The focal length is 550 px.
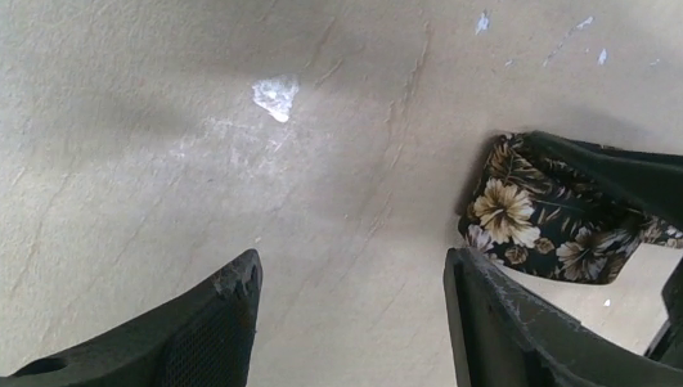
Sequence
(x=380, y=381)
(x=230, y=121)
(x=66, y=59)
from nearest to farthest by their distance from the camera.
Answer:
(x=66, y=59), (x=230, y=121), (x=380, y=381)

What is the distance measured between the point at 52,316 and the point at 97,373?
146 mm

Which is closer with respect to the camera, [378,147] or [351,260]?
[378,147]

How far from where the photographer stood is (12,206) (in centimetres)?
17.8

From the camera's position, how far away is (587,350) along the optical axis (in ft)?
0.258

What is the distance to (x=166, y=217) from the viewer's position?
199 mm

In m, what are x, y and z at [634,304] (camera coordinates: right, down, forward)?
(0.189, 0.071, 0.342)

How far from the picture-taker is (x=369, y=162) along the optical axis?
219 millimetres

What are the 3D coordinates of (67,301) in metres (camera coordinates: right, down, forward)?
(-0.093, 0.037, 0.199)

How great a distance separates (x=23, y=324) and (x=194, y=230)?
0.063 metres

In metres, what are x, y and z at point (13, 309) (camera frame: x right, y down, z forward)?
(-0.107, 0.038, 0.193)

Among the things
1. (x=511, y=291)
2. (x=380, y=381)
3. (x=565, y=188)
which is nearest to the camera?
(x=511, y=291)

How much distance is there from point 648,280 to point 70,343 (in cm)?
32.0

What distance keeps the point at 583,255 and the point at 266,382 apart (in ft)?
0.484

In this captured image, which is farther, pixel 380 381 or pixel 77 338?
pixel 380 381

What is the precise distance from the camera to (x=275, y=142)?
0.657ft

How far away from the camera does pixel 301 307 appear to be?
0.787 ft

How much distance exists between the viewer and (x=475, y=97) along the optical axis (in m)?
0.223

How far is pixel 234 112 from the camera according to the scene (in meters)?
0.190

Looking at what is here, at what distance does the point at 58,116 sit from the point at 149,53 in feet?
0.107

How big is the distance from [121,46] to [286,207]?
0.080 m

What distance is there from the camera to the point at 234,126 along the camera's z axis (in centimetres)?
19.2

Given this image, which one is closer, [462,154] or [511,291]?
[511,291]
